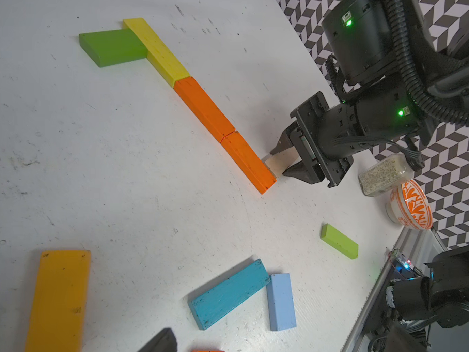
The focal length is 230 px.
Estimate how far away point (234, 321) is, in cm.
25.1
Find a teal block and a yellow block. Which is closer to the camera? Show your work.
Teal block: pixel (216, 302), depth ~ 23.3 cm
Yellow block: pixel (53, 345), depth ~ 16.2 cm
Compare the depths: 16.2 < 23.3
Closer: yellow block
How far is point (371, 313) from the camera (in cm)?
36.4
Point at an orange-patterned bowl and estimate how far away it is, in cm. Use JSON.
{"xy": [407, 207], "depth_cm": 44.9}
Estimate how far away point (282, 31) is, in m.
0.544
